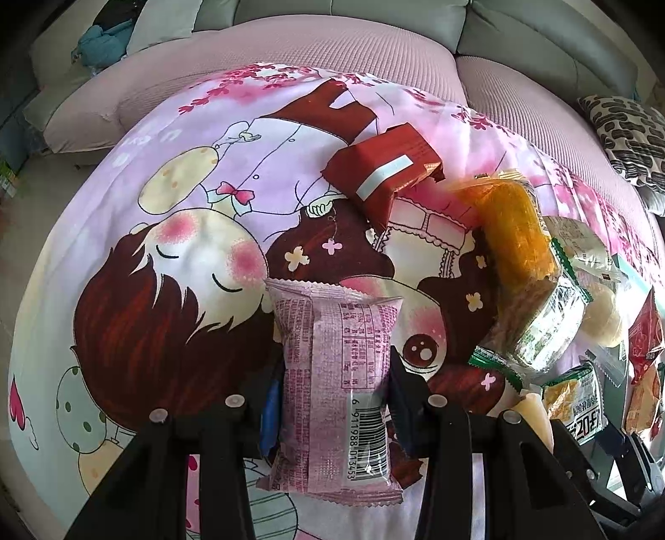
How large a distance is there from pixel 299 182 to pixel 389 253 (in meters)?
0.073

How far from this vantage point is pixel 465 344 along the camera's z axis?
13.0 cm

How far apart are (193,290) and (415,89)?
32.1 cm

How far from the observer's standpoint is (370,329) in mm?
97

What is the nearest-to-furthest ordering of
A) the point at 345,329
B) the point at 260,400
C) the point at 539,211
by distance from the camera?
1. the point at 260,400
2. the point at 345,329
3. the point at 539,211

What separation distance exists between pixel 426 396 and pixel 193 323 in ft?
0.388

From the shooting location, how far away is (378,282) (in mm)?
143

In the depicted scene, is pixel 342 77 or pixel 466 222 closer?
pixel 466 222

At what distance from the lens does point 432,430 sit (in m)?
0.064

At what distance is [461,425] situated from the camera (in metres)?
0.060

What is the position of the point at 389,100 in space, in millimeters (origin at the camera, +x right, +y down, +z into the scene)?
(57, -174, 219)

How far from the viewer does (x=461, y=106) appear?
24.0 cm

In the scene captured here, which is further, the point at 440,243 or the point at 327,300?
the point at 440,243

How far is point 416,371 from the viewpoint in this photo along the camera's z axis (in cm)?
12.3

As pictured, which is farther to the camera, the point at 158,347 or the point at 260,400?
the point at 158,347

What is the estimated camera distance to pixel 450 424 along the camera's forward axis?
0.199 ft

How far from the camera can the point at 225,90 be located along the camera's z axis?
0.221 metres

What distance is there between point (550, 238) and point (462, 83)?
1.639 ft

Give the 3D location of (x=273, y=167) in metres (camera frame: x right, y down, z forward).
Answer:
(-0.040, -0.070, 0.163)

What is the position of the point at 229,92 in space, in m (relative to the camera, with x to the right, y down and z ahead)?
(-0.112, -0.198, 0.219)

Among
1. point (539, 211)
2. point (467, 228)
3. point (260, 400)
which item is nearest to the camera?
point (260, 400)

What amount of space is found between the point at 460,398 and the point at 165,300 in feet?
0.573

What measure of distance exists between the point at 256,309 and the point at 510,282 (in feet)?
0.495
